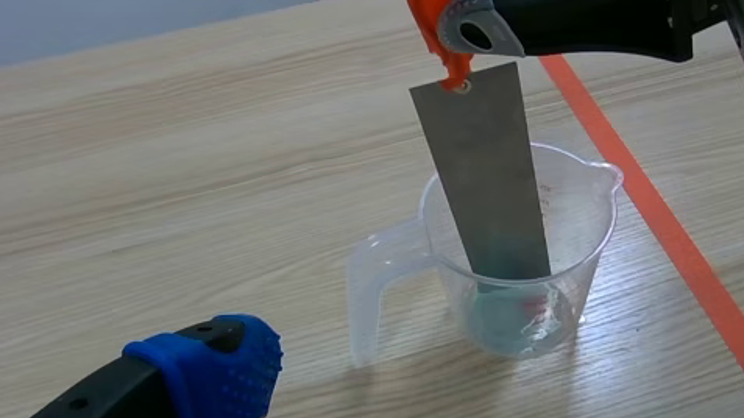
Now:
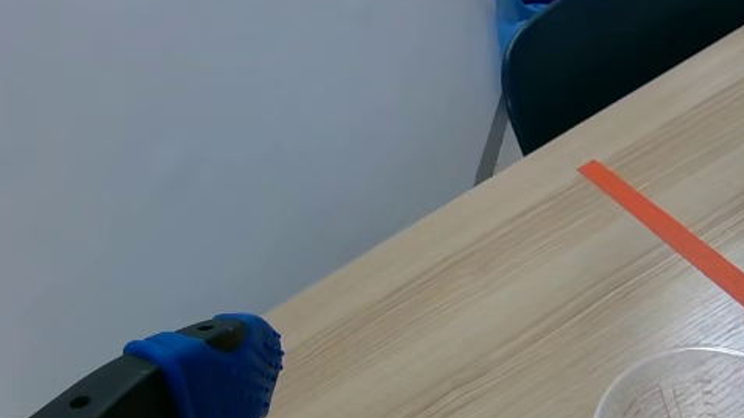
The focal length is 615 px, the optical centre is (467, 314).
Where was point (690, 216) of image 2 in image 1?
[587, 72]
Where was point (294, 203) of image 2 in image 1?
out of view
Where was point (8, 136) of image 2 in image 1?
out of view
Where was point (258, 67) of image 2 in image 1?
out of view
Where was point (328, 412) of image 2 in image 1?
[168, 151]
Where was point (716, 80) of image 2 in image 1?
out of view
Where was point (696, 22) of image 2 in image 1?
out of view
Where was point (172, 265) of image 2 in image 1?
out of view
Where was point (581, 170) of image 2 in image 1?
hidden
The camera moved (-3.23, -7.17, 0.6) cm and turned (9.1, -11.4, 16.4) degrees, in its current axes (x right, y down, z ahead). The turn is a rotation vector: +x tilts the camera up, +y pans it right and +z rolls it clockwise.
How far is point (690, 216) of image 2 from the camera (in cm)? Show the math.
In image 1: (587, 72)
Lens distortion: small
Without the rotation = (587, 72) rotated by (-9.1, 11.4, -16.4) degrees = (648, 129)
Shift in y = 129 − 216 = -87 px
Pixels from centre = 129 − 314 = -185 px
Depth = (focal length × move down − pixels from centre × move ahead) ÷ shift = (615 × (-7.17) − (-185) × 0.6) ÷ (-87) = (-4409.55 − (-111)) ÷ (-87) = -4298.55 ÷ (-87) = 49.4 cm
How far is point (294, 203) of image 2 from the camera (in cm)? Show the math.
In image 1: out of view, so can't triangulate
Depth by eye ≈ 101.6 cm
